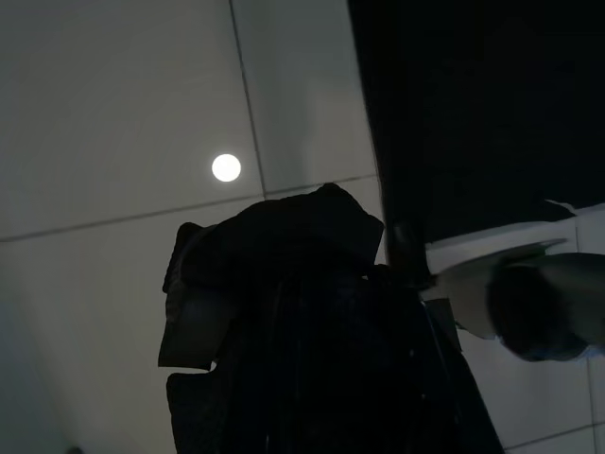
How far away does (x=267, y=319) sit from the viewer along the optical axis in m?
0.087

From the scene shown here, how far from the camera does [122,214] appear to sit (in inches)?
24.87

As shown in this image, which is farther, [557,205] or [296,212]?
[557,205]

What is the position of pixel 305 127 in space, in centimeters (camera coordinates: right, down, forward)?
(0.0, -16.7, 64.7)

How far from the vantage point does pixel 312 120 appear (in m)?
0.647

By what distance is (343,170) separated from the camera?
655 mm

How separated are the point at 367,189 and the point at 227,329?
22.58 inches

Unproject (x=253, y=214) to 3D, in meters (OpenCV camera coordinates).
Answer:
(-0.015, -0.004, 0.110)

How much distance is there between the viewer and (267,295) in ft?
0.327

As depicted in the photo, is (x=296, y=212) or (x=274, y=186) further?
(x=274, y=186)

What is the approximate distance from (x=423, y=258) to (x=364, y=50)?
0.365 m

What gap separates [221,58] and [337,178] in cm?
27.2

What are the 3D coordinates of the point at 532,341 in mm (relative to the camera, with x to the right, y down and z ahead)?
(195, 99, 330)

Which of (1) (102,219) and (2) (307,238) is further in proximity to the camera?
(1) (102,219)

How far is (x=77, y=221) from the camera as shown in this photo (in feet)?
2.047

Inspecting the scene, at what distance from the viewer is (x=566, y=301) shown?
0.311 m

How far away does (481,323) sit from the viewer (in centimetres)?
39.0

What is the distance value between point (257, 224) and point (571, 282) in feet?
1.024

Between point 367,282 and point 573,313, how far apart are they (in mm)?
294

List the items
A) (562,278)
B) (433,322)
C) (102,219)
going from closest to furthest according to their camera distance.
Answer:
(433,322), (562,278), (102,219)

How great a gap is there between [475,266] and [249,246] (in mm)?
363

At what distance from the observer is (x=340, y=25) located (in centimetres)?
63.4

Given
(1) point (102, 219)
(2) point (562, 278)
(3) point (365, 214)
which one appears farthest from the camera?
(1) point (102, 219)
